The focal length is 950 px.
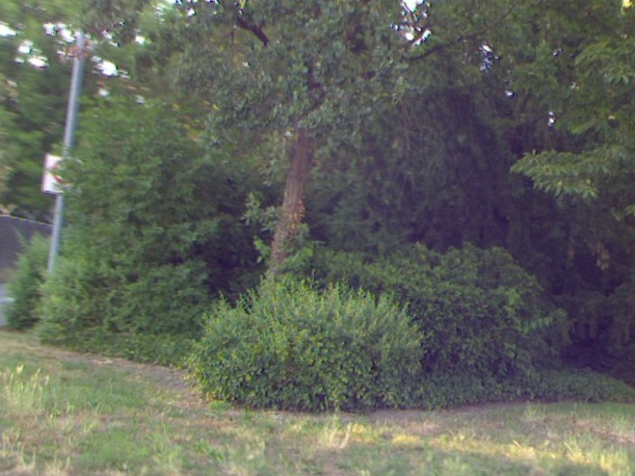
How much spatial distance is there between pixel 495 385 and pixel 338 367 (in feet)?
12.6

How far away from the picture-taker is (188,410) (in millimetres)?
10135

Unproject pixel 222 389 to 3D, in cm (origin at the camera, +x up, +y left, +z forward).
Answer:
(-160, 102, 1040)

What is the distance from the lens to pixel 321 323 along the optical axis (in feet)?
34.7

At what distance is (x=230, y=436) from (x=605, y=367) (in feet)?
42.6

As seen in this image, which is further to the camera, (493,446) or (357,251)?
(357,251)

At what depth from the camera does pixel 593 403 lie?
15395mm

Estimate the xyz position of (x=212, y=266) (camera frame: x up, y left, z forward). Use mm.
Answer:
(-437, 1619, 15126)

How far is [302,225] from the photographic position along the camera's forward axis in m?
15.0

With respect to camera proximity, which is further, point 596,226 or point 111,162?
point 596,226

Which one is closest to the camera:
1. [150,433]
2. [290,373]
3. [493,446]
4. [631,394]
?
[150,433]

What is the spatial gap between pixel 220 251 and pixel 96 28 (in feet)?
14.6

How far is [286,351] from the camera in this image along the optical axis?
1027cm

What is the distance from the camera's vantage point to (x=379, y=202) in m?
18.1

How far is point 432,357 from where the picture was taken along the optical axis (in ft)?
42.2

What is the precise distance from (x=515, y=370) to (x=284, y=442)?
5987mm

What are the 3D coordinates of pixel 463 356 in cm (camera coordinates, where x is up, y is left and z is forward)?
(-156, -200, 1284)

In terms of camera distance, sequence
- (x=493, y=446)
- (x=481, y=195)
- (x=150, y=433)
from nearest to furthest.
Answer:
(x=150, y=433) < (x=493, y=446) < (x=481, y=195)

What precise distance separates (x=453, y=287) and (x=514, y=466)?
15.6 feet

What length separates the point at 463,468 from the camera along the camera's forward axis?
8.04 m

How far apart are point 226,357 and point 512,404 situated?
500cm

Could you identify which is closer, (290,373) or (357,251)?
(290,373)

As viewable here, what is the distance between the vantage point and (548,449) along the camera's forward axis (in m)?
9.56
